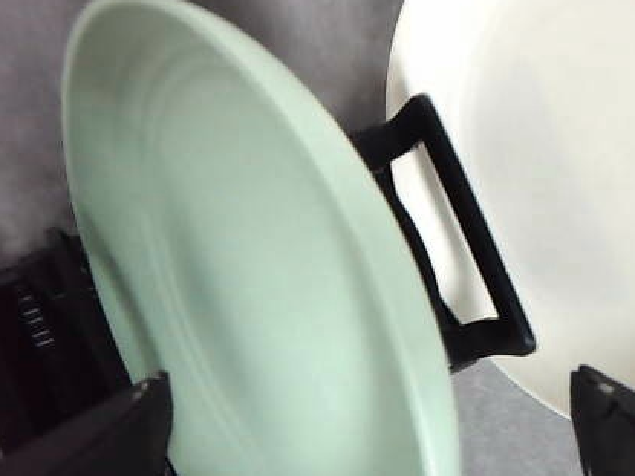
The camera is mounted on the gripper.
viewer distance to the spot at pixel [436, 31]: 278 millimetres
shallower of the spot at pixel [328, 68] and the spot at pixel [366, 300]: the spot at pixel [366, 300]
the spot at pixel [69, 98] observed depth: 238 millimetres
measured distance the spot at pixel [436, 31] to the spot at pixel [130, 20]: 136 millimetres
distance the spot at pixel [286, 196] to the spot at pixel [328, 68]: 179 millimetres
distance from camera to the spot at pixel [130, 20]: 186 millimetres
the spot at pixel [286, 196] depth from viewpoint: 183 millimetres
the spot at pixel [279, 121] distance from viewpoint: 144 millimetres
